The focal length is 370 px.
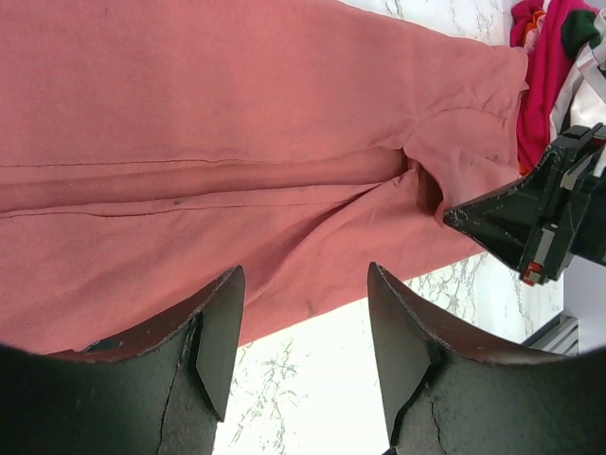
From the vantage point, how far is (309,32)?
28.1cm

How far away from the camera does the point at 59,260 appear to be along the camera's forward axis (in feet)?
0.62

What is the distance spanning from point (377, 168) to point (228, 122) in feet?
0.48

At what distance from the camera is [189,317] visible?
92 mm

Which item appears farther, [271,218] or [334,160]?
[334,160]

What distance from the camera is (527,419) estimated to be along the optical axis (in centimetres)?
4.7

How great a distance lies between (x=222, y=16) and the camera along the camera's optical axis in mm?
238

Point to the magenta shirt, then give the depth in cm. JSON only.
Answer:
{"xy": [549, 76], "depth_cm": 45.2}

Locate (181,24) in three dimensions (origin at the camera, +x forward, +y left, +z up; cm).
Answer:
(22.3, 7.7, 12.4)

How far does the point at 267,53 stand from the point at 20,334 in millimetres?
223

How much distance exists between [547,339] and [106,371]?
2.420 ft

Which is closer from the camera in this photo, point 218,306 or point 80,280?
point 218,306

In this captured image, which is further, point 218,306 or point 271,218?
point 271,218

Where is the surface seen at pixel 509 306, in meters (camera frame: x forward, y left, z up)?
(0.524, -0.287, -0.110)

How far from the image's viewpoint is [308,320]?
0.30 m

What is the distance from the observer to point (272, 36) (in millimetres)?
261

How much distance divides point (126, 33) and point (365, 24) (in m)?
0.20

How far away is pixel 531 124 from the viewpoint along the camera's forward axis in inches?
18.34
